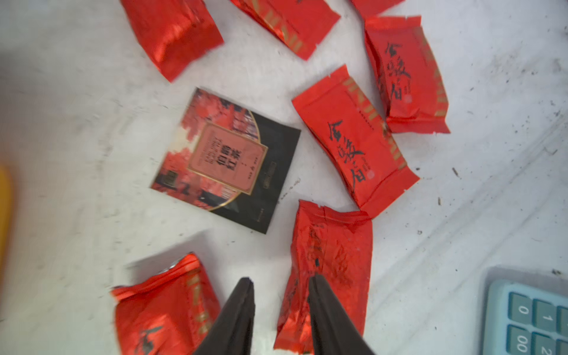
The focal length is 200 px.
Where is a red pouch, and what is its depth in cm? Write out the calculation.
Location: (403, 62)
Endpoints: (391, 17), (423, 133)
Apparent span = √((423 − 391)² + (133 − 17)²) = 120 px
Actual span ≈ 10.3 cm
Depth = focal length × actual span ÷ apparent span = 200 × 10.3 ÷ 120 = 17.2 cm
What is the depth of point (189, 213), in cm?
14.8
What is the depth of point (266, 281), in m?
0.148
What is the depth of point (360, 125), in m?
0.157
